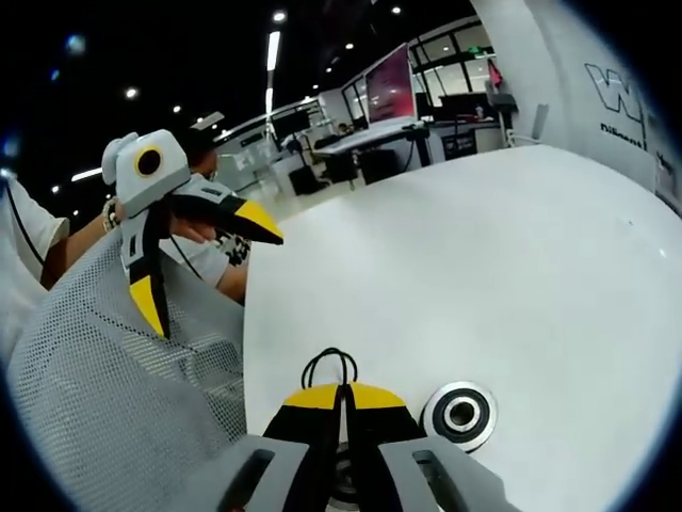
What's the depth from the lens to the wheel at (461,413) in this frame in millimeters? ~87 millimetres.
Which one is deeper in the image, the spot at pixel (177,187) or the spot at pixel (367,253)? The spot at pixel (367,253).
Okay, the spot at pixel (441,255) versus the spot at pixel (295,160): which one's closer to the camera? The spot at pixel (441,255).
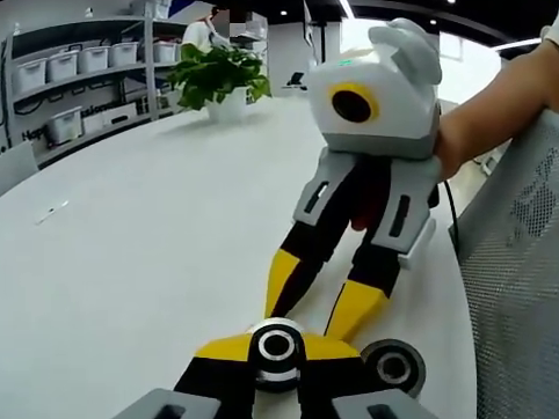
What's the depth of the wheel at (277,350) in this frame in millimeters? ~117 millimetres.
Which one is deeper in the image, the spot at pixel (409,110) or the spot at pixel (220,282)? The spot at pixel (220,282).
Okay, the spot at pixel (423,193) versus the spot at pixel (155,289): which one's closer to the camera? The spot at pixel (423,193).
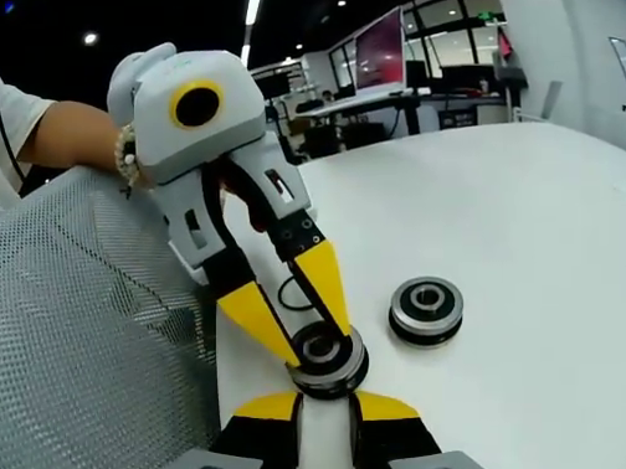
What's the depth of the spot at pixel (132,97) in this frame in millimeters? ~106 millimetres.
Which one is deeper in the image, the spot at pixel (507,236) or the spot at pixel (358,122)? The spot at pixel (358,122).
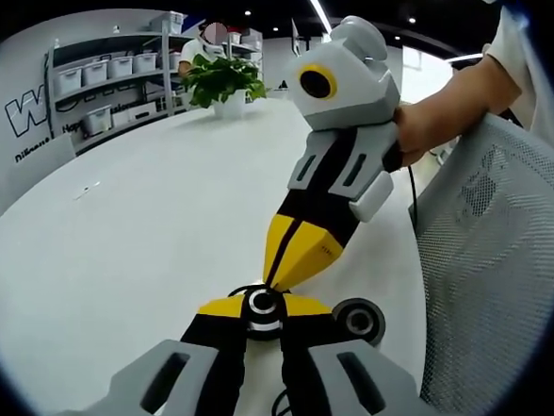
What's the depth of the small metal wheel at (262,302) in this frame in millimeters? ~127 millimetres.
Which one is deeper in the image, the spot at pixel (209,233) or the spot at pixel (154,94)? The spot at pixel (154,94).
